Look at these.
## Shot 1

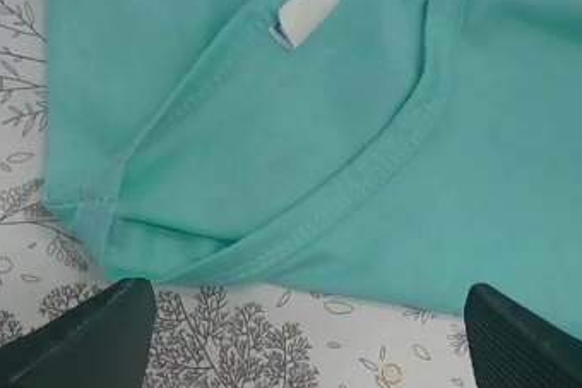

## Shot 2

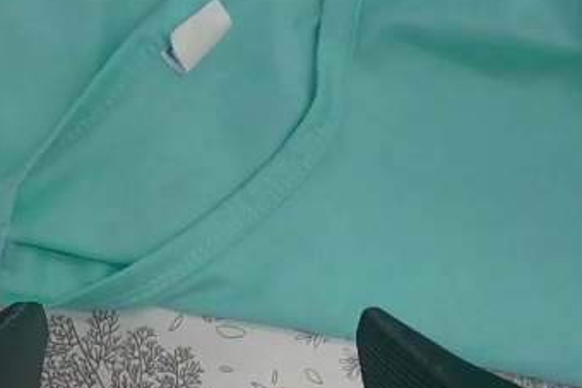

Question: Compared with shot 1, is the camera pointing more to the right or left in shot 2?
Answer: Right.

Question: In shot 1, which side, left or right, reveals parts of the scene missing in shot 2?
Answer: Left.

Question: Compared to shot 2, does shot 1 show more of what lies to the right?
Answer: No.

